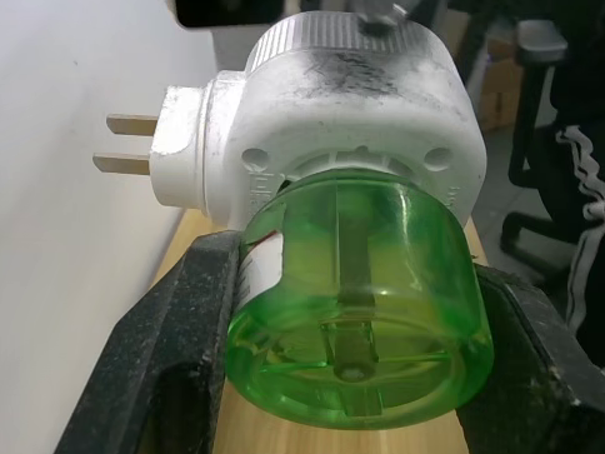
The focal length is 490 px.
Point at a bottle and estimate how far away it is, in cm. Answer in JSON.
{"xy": [359, 327], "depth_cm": 7.0}
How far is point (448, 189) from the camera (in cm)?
10.1
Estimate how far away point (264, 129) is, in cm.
9.1
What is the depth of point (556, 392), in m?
0.063
